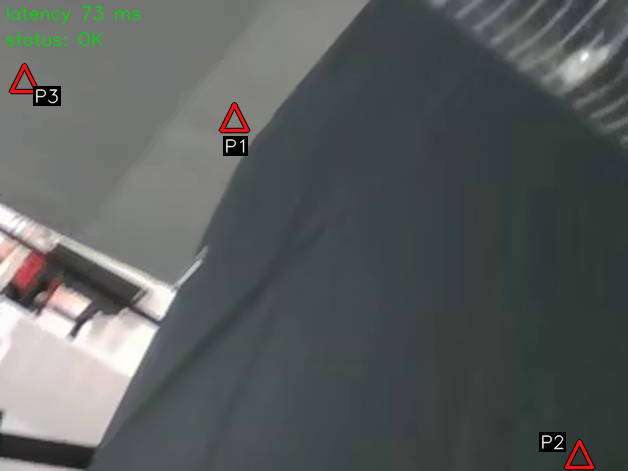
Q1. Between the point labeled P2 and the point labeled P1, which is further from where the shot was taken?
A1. the point labeled P1

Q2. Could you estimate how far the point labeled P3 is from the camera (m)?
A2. 2.03 m

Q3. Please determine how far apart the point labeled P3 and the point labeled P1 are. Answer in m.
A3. 0.35 m

